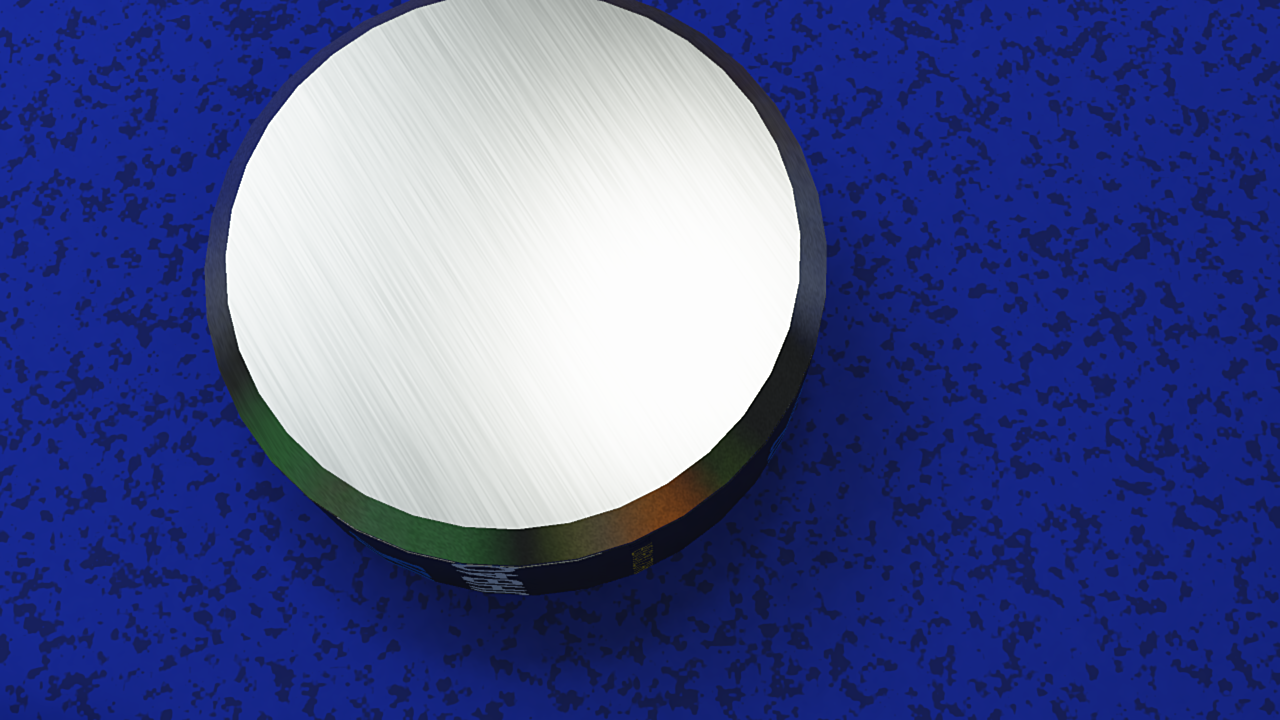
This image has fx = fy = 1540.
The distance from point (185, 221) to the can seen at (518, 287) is 2.8 inches.
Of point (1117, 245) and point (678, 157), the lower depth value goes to point (678, 157).
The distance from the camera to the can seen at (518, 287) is 8.1 inches.
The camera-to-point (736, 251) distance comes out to 8.1 inches.
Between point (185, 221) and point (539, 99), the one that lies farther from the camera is point (185, 221).
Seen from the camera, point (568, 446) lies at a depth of 7.8 inches.
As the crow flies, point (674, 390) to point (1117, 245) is 3.4 inches.
